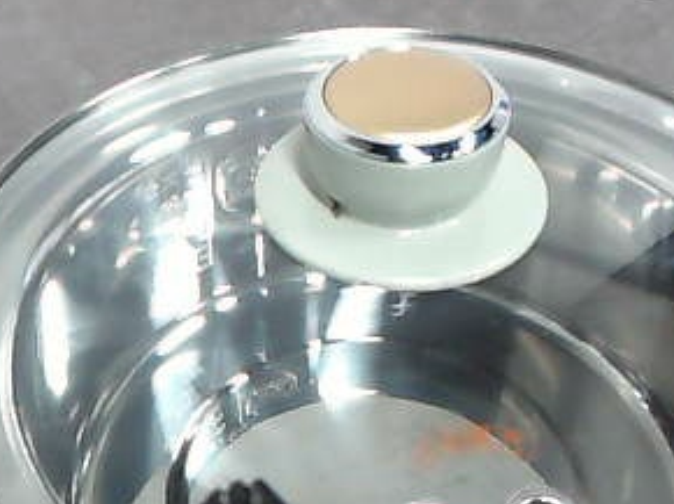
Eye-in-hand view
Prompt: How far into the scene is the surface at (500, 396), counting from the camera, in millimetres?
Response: Estimated at 342 mm.

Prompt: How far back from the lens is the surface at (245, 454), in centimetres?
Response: It's roughly 33.0 cm from the lens.

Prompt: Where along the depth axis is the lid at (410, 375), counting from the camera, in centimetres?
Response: Close to 34.1 cm.

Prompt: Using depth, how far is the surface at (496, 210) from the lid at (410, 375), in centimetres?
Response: I get 10.5 cm.

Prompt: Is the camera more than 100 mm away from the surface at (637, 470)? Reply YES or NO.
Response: YES

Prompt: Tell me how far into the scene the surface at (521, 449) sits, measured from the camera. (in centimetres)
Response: I'd say 33.4 cm.

